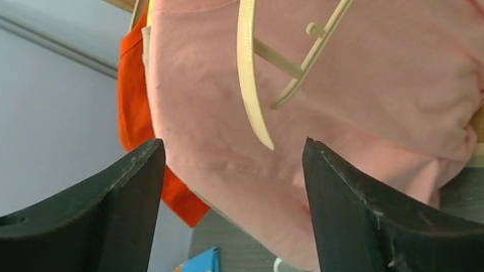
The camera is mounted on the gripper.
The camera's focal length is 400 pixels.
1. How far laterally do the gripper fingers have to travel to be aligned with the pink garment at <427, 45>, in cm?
right 21.1cm
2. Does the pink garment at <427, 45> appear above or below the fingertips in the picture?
above
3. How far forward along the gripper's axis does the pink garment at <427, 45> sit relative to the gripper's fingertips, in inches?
roughly 9.7in
